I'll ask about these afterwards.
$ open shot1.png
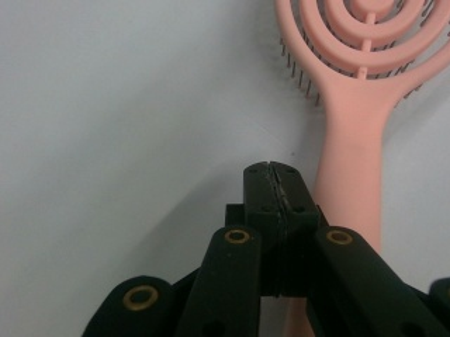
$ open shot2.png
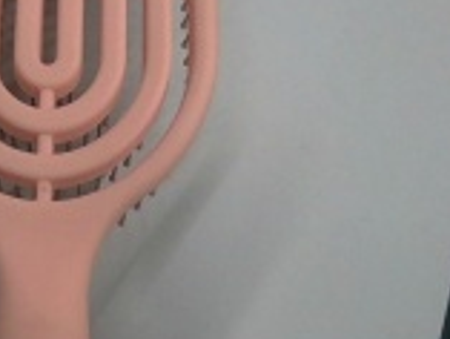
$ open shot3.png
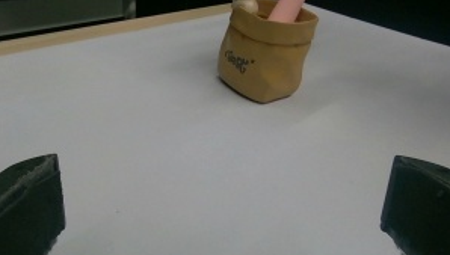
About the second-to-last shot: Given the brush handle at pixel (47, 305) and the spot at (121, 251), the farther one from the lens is the spot at (121, 251).
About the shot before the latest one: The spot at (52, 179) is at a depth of 12.8 cm.
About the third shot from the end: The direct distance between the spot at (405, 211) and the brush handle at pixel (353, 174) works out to 4.2 cm.
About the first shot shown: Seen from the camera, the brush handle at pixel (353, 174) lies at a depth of 10.0 cm.
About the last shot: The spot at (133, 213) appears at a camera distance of 18.8 cm.
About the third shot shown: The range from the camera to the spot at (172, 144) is 24.9 cm.
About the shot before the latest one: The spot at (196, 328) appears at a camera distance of 15.7 cm.
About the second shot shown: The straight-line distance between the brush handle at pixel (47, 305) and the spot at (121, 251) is 3.9 cm.
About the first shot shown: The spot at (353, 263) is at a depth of 6.1 cm.
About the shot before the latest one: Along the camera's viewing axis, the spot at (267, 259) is 16.9 cm out.
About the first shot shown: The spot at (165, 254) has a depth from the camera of 12.9 cm.
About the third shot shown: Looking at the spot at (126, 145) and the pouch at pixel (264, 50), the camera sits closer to the spot at (126, 145).
